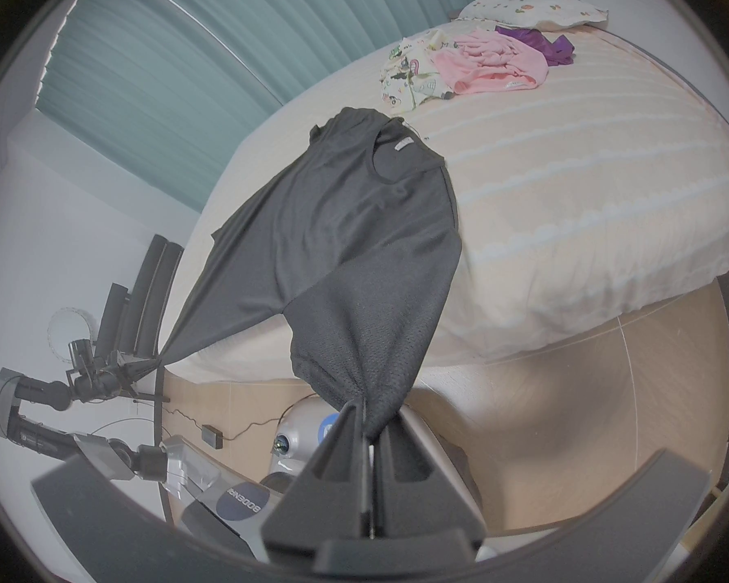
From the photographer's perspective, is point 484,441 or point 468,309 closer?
point 468,309

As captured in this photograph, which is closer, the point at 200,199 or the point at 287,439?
the point at 287,439

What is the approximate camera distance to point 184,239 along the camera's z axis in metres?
1.857

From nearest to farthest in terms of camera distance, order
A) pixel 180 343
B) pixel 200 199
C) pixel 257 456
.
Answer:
pixel 180 343, pixel 257 456, pixel 200 199

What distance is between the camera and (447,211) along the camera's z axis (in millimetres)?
205

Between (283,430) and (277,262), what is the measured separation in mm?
383

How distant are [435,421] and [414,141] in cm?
63.1

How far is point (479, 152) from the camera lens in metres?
0.226

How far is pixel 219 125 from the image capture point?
1.256m

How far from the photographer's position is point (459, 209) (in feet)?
0.700

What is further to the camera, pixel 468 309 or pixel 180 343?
pixel 180 343

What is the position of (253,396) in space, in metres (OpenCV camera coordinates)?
(-0.513, 0.488, 0.851)

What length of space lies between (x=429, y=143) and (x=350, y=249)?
214 millimetres

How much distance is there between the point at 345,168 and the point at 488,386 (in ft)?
1.925

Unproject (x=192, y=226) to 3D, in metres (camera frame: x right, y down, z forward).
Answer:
(-1.972, -0.743, 1.954)

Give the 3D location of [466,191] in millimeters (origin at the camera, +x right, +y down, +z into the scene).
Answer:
(118, -116, 216)

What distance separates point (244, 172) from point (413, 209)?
78.1cm

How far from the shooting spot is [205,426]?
923 mm

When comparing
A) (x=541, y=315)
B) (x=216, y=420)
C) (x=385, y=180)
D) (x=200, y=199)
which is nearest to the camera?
(x=541, y=315)

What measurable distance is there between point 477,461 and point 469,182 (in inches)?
24.00

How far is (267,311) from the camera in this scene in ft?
0.949

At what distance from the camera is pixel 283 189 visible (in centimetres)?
41.1

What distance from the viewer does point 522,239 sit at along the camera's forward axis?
171 millimetres
